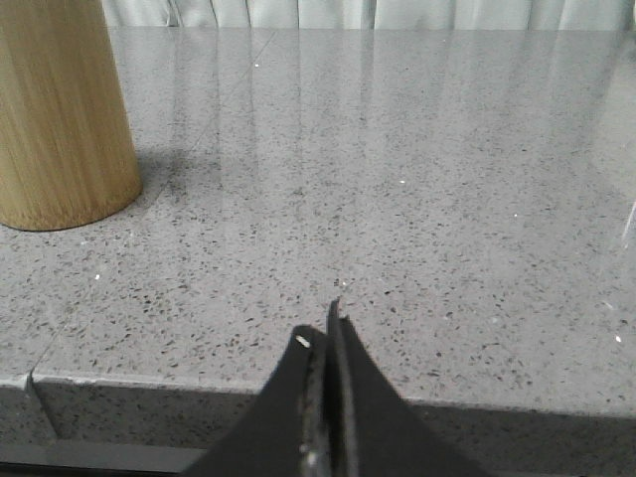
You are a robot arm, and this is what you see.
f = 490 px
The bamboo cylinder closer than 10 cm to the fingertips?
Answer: No.
